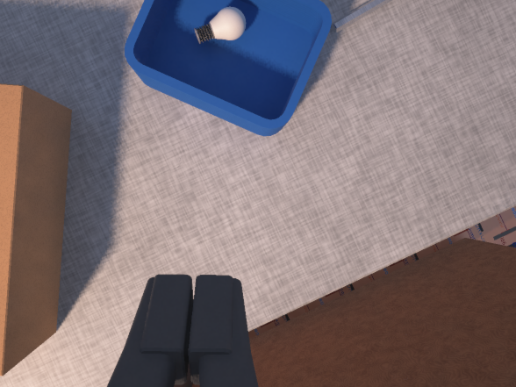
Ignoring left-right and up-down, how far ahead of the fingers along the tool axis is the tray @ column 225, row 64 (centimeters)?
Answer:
29.1
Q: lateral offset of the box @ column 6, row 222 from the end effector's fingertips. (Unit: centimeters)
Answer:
14.4 to the left
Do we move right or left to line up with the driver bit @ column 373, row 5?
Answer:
right
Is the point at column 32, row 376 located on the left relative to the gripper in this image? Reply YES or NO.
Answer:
YES
